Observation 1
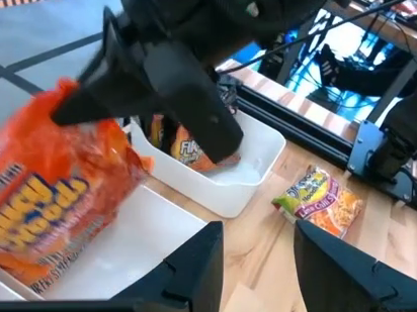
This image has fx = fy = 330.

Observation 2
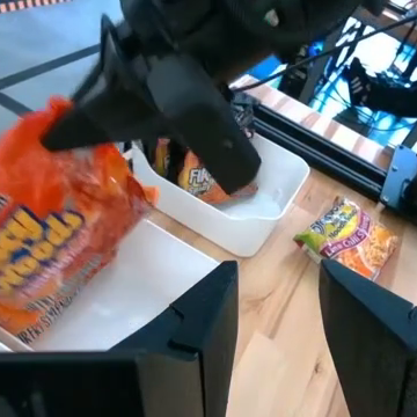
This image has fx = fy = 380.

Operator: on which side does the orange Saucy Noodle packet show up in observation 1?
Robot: Left.
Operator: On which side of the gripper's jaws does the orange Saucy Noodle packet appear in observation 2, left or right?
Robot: Left.
